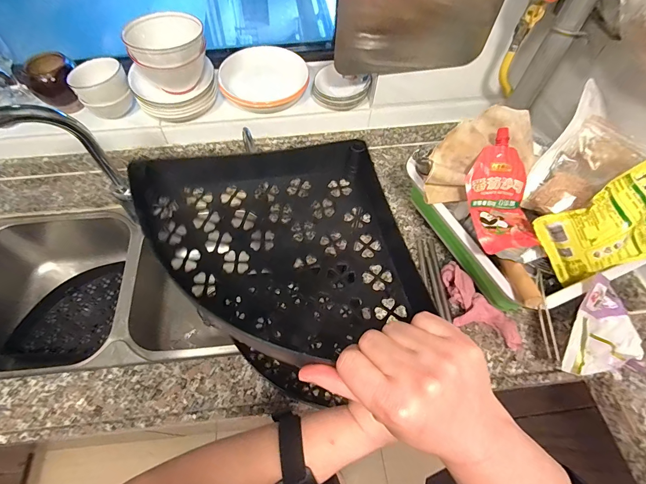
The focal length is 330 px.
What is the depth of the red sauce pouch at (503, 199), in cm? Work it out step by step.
Edge pixels: (498, 128), (525, 262)
True span ≈ 22.0 cm
Span in the image = √((525 - 498)² + (262 - 128)²) = 137 px
Depth = focal length · true span / span in the image = 330 · 22.0 / 137 = 53.0 cm
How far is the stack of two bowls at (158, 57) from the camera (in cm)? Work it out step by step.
Edge pixels: (122, 41), (205, 41)
True span ≈ 17.3 cm
Span in the image = 205 - 122 = 83 px
Depth = focal length · true span / span in the image = 330 · 17.3 / 83 = 68.8 cm
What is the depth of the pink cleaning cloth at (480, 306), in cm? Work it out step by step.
Edge pixels: (441, 268), (521, 348)
True span ≈ 20.2 cm
Span in the image = √((521 - 441)² + (348 - 268)²) = 113 px
Depth = focal length · true span / span in the image = 330 · 20.2 / 113 = 59.0 cm
